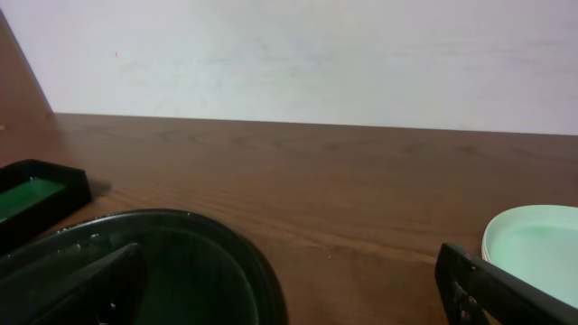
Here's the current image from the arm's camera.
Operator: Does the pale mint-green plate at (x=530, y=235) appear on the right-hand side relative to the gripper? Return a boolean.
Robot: true
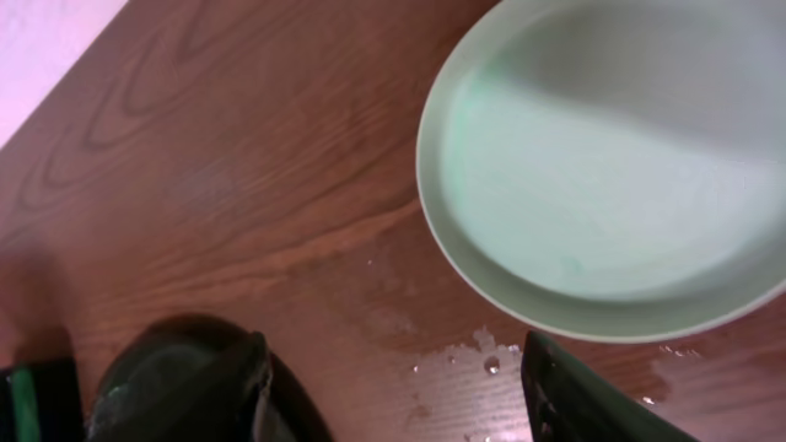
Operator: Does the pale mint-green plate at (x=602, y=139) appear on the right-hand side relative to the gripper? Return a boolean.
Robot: true
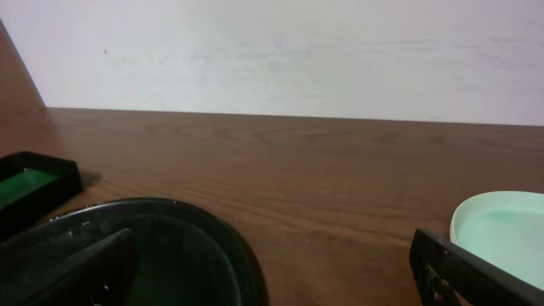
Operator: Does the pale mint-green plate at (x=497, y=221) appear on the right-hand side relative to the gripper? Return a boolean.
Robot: true
